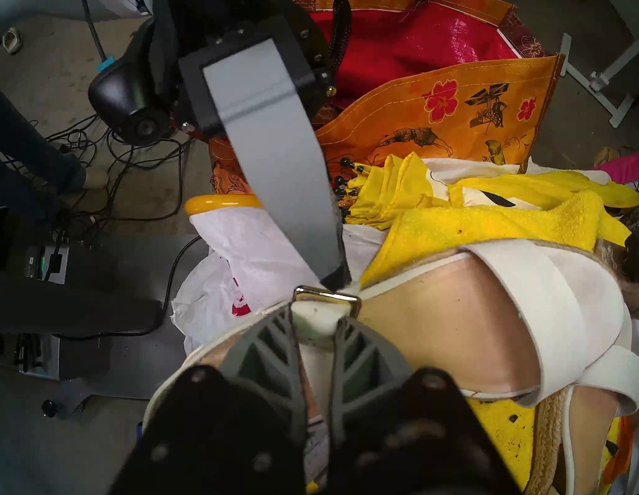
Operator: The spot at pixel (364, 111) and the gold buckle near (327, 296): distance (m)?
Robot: 0.177 m
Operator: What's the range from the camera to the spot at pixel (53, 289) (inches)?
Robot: 19.3 in
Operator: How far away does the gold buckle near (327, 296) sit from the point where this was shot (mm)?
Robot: 118 mm
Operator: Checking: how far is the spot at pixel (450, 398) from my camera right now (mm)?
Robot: 69 mm
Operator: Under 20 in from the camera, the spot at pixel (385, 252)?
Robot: yes
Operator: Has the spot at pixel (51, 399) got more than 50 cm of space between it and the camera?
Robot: yes
